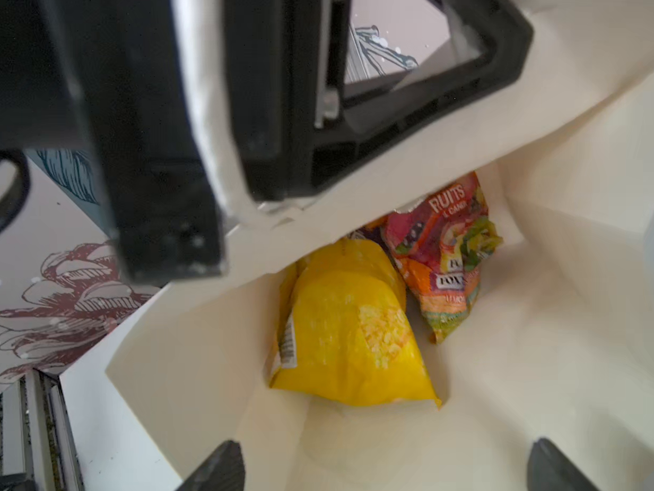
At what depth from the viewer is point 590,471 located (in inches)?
6.01

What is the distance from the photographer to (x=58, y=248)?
0.58 meters

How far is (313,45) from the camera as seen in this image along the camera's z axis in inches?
2.58

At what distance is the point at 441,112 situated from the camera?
0.322 ft

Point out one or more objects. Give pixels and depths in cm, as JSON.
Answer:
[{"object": "fruit packet", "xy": [442, 258], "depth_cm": 25.5}, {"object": "yellow packet", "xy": [347, 335], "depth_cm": 23.1}]

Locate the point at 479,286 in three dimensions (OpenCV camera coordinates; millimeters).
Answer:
(124, 31, 271)

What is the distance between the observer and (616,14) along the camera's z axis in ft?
0.30

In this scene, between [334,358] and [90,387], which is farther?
[90,387]

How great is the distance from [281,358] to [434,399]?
4.23 inches

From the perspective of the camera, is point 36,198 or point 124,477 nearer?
point 124,477

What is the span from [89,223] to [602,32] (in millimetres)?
649

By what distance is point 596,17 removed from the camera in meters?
0.09

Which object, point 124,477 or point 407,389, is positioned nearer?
point 407,389

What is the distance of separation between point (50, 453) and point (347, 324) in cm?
42.4

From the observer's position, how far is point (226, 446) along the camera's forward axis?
0.09 meters

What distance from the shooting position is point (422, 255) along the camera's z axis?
259mm

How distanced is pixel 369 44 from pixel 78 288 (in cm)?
64.4

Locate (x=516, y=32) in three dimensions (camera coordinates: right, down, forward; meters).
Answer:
(0.053, -0.056, 0.094)
